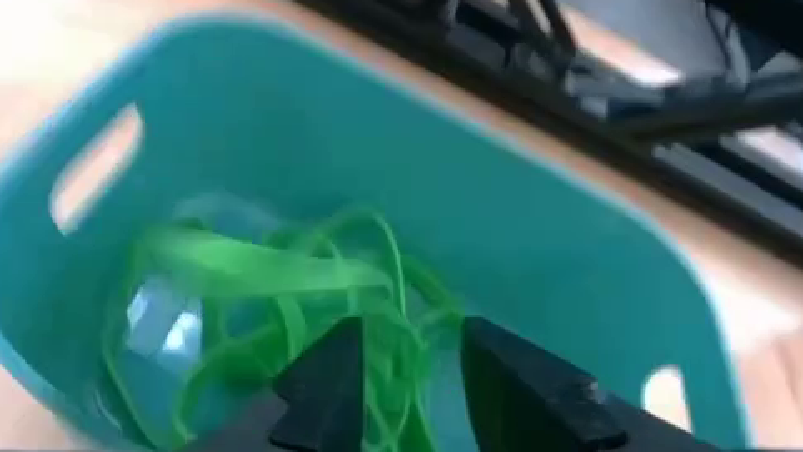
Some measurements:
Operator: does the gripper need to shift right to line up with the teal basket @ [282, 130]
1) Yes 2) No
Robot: 2
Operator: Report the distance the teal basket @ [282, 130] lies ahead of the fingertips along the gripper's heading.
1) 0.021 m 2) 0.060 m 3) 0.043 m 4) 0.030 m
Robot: 2
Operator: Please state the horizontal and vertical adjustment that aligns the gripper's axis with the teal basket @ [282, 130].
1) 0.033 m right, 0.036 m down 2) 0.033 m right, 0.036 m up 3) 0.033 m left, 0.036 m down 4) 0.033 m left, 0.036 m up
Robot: 4
